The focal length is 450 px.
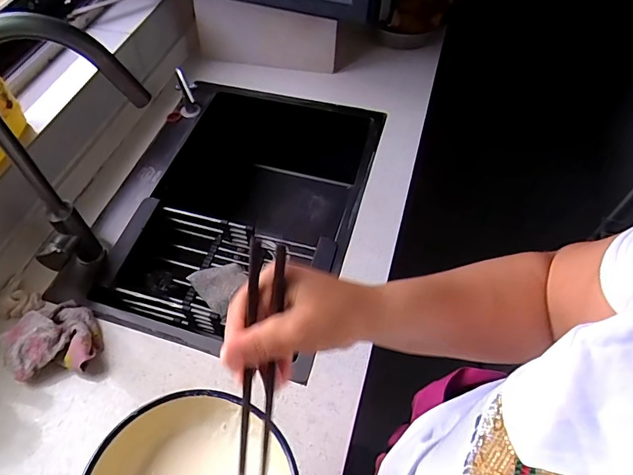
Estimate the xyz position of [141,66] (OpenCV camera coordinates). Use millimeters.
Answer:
(-426, -415, 1056)

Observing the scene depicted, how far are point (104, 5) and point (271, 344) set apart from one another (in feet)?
3.46

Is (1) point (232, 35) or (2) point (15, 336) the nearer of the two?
(2) point (15, 336)

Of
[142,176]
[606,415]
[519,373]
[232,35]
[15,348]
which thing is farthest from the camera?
[232,35]

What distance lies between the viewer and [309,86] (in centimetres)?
111.5

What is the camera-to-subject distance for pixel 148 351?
68.7cm

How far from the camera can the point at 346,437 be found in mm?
627

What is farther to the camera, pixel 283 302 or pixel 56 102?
pixel 56 102

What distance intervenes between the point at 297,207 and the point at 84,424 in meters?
0.70

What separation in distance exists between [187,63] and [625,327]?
123.1 cm

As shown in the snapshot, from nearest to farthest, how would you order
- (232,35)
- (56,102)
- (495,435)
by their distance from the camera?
(495,435) → (56,102) → (232,35)

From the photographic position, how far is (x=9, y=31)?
437 mm

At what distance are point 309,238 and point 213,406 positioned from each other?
74.3 cm

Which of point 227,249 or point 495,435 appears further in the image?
point 227,249

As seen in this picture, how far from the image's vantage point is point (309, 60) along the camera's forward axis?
42.79 inches

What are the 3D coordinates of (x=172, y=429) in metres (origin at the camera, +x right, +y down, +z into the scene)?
(-0.142, 0.188, 0.430)

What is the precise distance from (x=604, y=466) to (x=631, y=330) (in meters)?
0.07

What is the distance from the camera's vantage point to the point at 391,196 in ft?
3.02

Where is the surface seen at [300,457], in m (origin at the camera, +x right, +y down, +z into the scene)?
(-0.023, 0.298, 0.609)

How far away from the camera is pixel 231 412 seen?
1.400 feet

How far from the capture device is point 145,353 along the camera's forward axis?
68.5 cm

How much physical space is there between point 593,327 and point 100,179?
940mm

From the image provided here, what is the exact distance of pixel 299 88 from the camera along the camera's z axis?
3.650 ft
